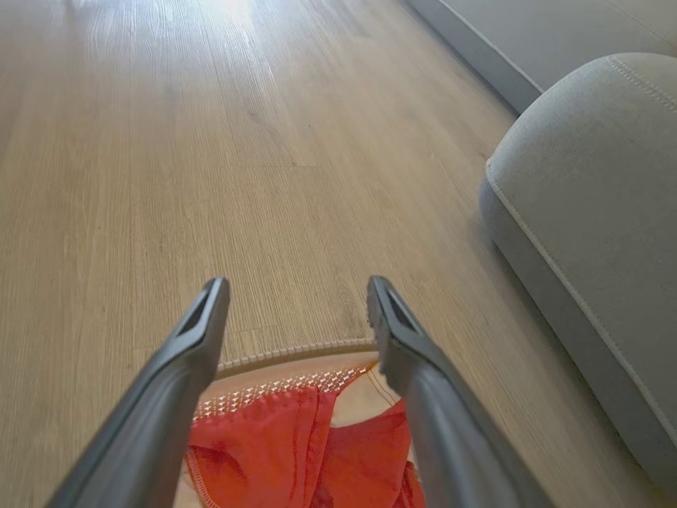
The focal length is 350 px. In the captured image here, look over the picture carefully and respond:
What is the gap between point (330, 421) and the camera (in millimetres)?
326

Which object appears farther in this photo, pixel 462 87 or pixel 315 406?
pixel 462 87

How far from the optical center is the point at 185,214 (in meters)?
0.529

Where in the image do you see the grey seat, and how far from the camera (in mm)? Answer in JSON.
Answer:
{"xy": [636, 212], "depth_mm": 416}

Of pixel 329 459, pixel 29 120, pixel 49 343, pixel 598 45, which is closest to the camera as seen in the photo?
pixel 329 459

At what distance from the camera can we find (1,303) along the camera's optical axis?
381 mm

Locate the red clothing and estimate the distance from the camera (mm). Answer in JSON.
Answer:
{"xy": [276, 445], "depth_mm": 303}

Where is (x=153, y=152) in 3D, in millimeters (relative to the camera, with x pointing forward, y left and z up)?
(584, 331, 182)

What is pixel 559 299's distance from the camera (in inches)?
20.28

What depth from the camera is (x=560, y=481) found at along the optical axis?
45.9 cm

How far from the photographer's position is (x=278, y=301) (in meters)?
0.490

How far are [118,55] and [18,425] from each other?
0.752m

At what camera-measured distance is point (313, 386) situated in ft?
1.103

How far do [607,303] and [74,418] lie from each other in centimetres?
63.4

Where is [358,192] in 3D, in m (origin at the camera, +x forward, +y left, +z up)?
(0.667, -0.036, 0.119)

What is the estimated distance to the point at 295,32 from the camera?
99.2cm

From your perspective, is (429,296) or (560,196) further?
(429,296)

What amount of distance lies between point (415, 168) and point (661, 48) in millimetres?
518

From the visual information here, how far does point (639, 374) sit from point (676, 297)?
0.338 ft
